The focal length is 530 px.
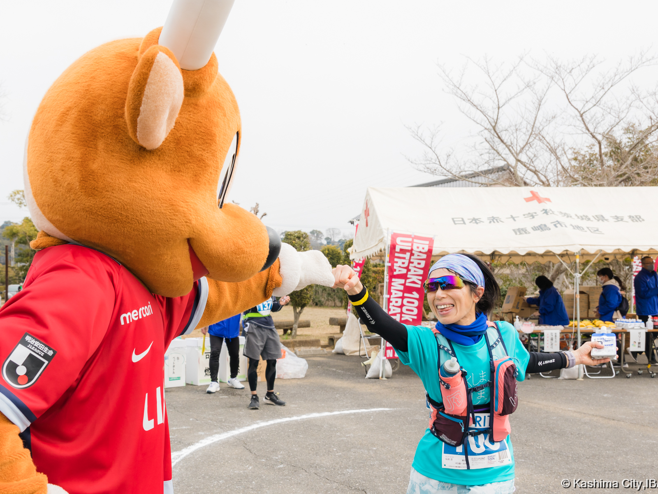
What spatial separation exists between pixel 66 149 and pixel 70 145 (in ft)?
0.05

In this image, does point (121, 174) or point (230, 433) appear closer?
point (121, 174)

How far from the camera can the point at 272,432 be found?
569 cm

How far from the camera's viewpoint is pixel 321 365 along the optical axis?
10288mm

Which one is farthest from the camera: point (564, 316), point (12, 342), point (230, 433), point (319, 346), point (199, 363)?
point (319, 346)

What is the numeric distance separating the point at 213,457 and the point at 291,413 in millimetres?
1746

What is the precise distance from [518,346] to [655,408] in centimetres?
596

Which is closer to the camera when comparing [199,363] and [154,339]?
[154,339]

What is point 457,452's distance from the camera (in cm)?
228

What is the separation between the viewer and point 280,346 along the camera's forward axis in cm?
707

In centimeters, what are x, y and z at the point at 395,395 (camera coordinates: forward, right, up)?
(772, 97, -215)

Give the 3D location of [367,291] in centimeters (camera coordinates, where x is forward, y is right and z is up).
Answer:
(258, 18, -22)

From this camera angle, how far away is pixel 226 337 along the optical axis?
23.9 ft

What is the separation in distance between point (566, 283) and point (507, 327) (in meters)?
15.5

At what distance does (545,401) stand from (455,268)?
5.95 m

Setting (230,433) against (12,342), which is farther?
(230,433)

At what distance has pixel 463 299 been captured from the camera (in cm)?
243

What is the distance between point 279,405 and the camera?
22.7 feet

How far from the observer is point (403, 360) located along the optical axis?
2.56 metres

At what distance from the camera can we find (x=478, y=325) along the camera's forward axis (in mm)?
2431

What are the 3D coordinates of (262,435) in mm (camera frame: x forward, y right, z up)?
(5534, -696, -1965)

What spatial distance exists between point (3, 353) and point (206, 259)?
566mm

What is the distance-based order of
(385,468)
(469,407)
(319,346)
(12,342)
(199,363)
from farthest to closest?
(319,346), (199,363), (385,468), (469,407), (12,342)
